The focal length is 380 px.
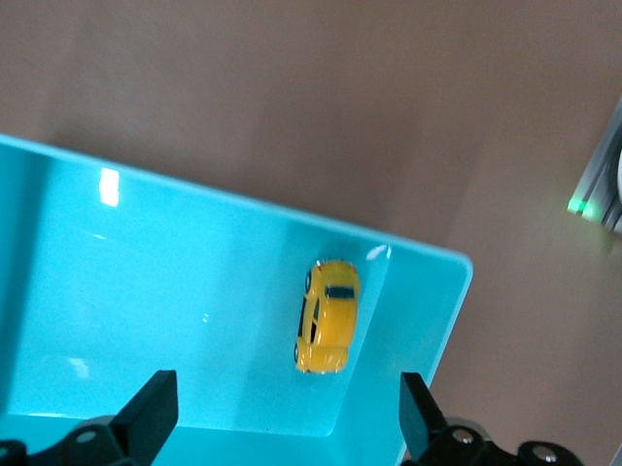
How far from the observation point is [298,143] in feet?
1.022

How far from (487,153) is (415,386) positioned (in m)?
0.287

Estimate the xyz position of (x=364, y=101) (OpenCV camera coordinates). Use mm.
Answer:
(43, -114, 317)

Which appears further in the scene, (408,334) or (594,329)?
(594,329)

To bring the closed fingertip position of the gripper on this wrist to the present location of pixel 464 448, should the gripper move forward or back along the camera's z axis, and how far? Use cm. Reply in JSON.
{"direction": "back", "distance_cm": 6.5}

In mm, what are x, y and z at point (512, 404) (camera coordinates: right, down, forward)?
(232, 196, 437)

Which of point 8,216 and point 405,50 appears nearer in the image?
point 8,216

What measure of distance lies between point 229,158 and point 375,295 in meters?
0.182

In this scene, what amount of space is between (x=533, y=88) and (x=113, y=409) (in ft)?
1.567

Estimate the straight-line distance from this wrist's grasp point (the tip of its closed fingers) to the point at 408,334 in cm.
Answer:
16.6

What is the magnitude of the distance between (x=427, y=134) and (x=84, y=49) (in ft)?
0.905

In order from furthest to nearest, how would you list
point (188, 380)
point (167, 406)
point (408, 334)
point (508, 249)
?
point (508, 249) → point (188, 380) → point (408, 334) → point (167, 406)

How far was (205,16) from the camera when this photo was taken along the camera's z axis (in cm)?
27.5

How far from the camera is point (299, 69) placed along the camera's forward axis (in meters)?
0.299

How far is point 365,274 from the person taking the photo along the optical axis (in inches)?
13.77

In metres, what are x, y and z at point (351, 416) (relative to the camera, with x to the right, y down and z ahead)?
(0.035, 0.170, 0.353)

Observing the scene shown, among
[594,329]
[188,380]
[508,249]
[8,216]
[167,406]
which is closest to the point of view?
[167,406]

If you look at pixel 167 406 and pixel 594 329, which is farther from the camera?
pixel 594 329

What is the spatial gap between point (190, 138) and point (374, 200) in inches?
6.42

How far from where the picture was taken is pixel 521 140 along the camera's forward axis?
360 mm

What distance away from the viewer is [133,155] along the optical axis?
0.285 meters

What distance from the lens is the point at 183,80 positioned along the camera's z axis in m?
0.281

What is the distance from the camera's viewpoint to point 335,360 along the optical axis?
1.057 feet

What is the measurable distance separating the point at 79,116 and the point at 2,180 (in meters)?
0.068

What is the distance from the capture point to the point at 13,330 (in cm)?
28.8

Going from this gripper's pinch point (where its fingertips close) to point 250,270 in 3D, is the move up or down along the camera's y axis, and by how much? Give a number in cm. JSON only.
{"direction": "up", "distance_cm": 3.4}

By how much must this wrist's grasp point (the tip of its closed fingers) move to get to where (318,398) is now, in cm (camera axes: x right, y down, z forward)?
(1.5, 9.6, 20.5)
